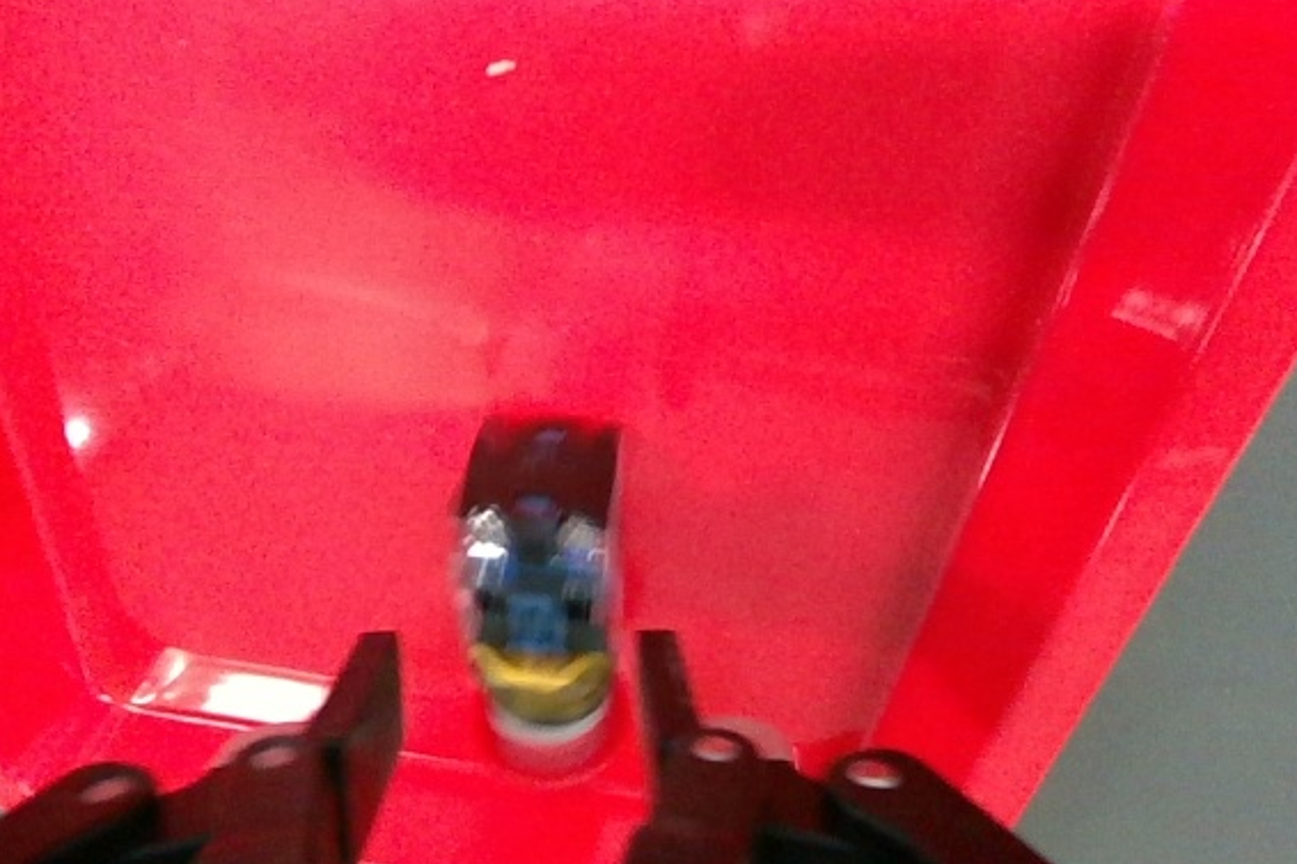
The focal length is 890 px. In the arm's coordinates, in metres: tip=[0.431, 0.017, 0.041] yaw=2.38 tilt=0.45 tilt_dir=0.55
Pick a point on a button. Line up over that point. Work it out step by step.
Button: pixel (544, 580)
Where the gripper would land: (525, 692)
Gap right in the image ≈ 0.004 m
Gap up in the image ≈ 0.027 m
Image right, in the arm's axes = (cos(yaw), sin(yaw)) = (cos(2.38), sin(2.38)) = (-0.724, 0.690)
Image up, in the arm's axes = (-sin(yaw), cos(yaw)) = (-0.690, -0.724)
Move = gap right × image right + gap up × image up = 0.004 × (-0.724, 0.690) + 0.027 × (-0.690, -0.724) = (-0.022, -0.017) m
New position = tip + move = (0.431, 0.017) + (-0.022, -0.017) = (0.409, 0.000) m
Length of the move = √((-0.022)² + (-0.017)²) = 0.028 m
Already lined up (within 0.02 m)? 0.028 ≥ 0.02, so no
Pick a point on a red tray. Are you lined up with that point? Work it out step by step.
Red tray: pixel (525, 166)
Where the gripper would land: (525, 692)
Gap right in the image ≈ -0.002 m
Gap up in the image ≈ 0.091 m
Image right, in the arm's axes = (cos(yaw), sin(yaw)) = (cos(2.38), sin(2.38)) = (-0.724, 0.690)
Image up, in the arm's axes = (-sin(yaw), cos(yaw)) = (-0.690, -0.724)
Move = gap right × image right + gap up × image up = -0.002 × (-0.724, 0.690) + 0.091 × (-0.690, -0.724) = (-0.061, -0.067) m
New position = tip + move = (0.431, 0.017) + (-0.061, -0.067) = (0.370, -0.050) m
Length of the move = √((-0.061)² + (-0.067)²) = 0.091 m
Lined up (within 0.02 m)? 0.091 ≥ 0.02, so no
